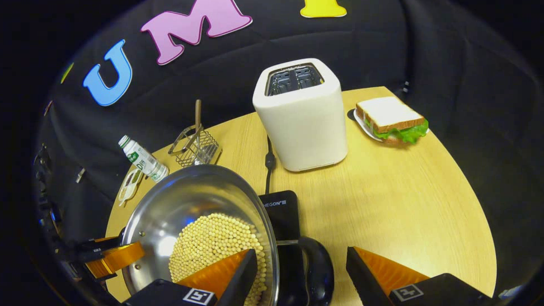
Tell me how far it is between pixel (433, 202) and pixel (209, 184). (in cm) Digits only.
33.2
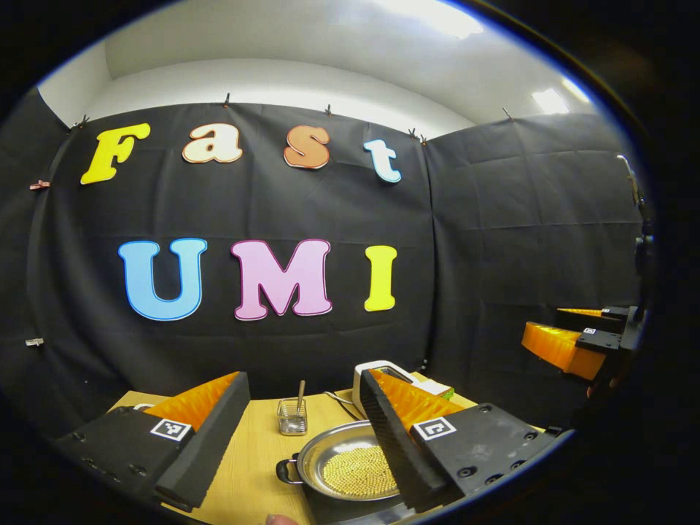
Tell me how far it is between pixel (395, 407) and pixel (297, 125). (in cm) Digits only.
111.1
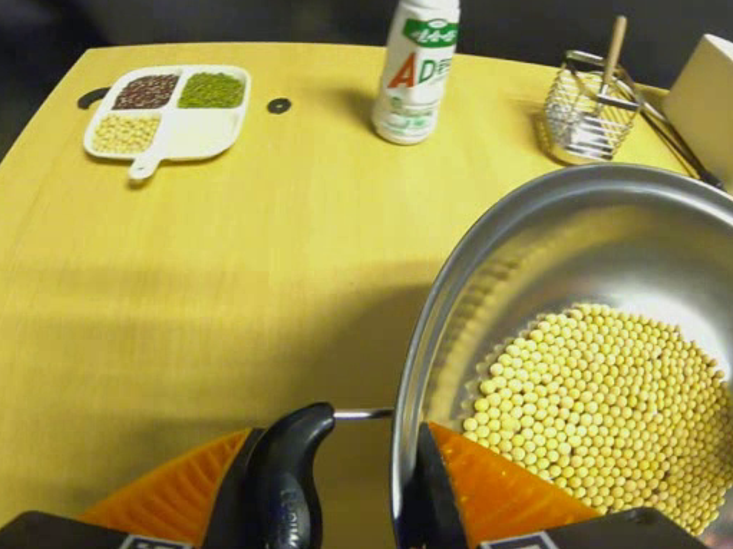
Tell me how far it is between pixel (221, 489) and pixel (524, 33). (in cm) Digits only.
76.1
